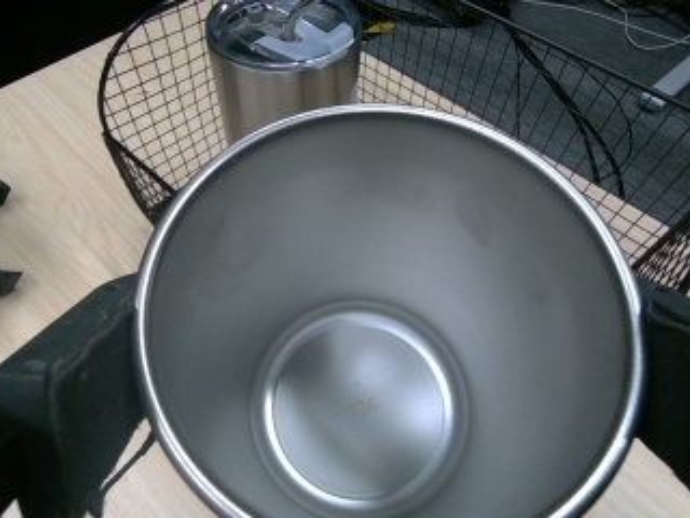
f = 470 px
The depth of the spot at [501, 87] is 151.1 cm.
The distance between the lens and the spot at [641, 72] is 156.1 cm.
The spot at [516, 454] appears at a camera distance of 9.3 cm.
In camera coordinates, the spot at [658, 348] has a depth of 7.6 cm.
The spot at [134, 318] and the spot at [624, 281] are 8.4 cm apart.
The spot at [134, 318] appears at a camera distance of 7.7 cm.
